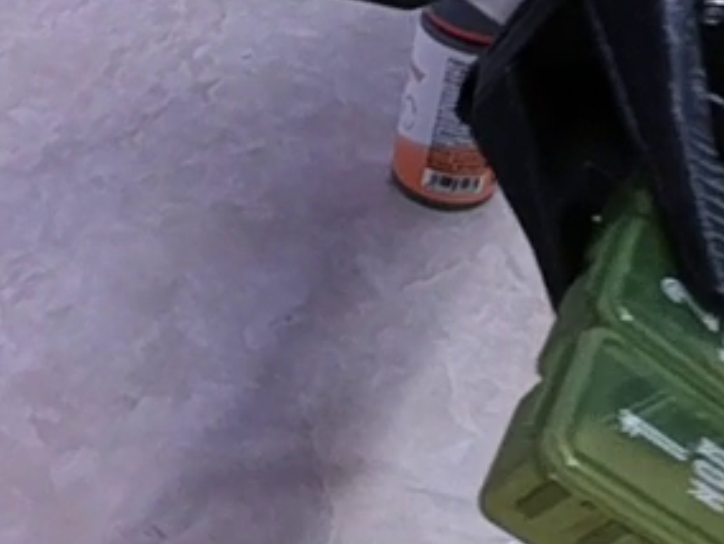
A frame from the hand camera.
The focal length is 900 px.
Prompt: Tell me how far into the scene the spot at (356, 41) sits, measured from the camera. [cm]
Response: around 53.8 cm

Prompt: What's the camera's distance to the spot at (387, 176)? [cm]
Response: around 43.6 cm

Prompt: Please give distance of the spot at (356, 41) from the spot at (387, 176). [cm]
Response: around 13.9 cm

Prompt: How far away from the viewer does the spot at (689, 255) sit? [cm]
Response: around 14.0 cm

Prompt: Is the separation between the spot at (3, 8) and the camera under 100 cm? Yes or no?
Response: yes

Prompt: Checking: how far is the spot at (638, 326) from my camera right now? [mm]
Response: around 131 mm

